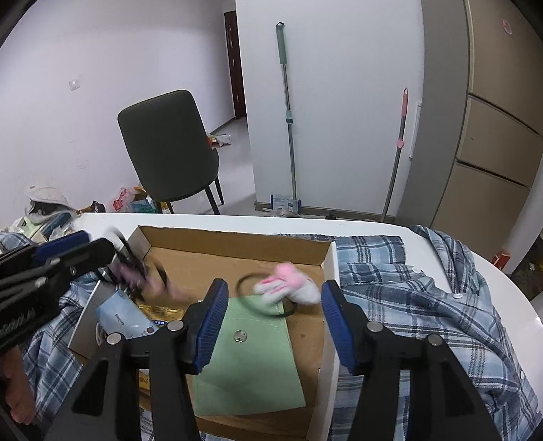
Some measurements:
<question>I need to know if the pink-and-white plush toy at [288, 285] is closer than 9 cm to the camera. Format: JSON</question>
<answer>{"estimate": false}</answer>
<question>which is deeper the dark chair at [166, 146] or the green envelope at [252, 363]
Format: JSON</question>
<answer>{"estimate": "dark chair"}</answer>
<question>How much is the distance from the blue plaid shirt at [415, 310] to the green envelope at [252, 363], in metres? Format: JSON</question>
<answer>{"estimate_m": 0.154}</answer>
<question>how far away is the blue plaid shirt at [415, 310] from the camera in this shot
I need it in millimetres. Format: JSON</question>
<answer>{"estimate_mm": 160}</answer>
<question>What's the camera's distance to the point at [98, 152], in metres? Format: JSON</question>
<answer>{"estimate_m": 1.319}</answer>
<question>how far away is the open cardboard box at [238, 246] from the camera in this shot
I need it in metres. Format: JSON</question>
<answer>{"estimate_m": 0.235}</answer>
